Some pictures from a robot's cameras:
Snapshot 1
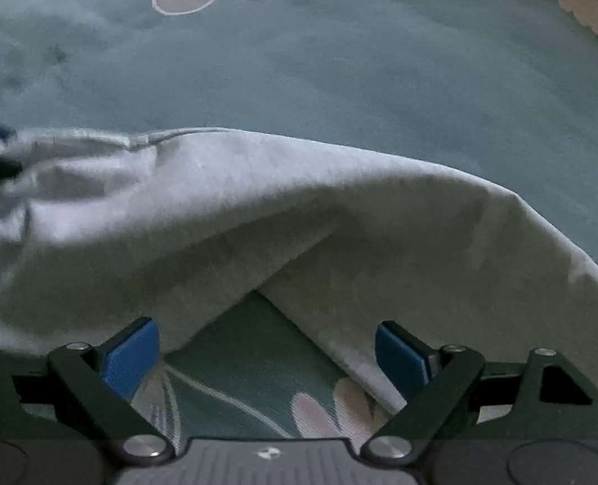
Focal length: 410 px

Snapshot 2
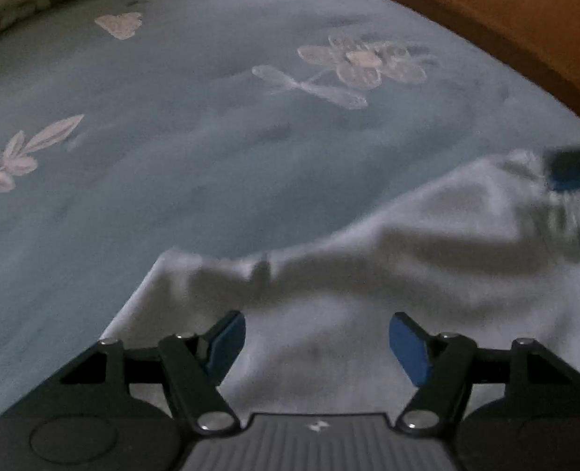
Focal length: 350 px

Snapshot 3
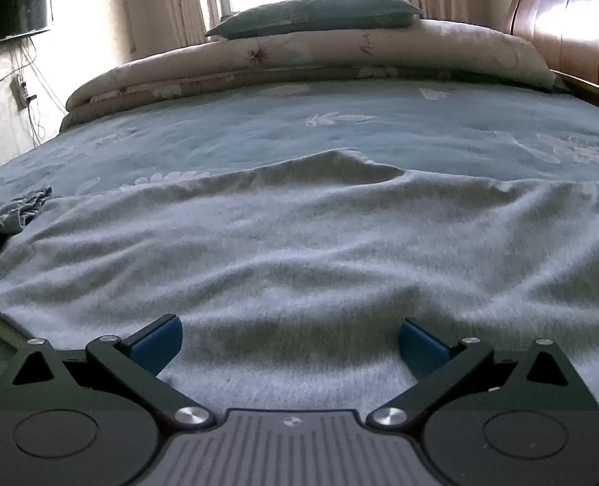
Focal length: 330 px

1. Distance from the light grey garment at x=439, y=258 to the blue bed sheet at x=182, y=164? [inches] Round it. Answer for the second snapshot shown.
Approximately 8 inches.
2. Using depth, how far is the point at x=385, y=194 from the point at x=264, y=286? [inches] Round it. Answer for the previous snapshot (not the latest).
It's about 5 inches.
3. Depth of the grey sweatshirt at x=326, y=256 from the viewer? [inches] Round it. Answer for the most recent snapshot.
Roughly 8 inches.
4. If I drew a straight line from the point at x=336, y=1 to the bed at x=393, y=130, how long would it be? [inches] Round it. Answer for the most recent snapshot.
Just about 29 inches.
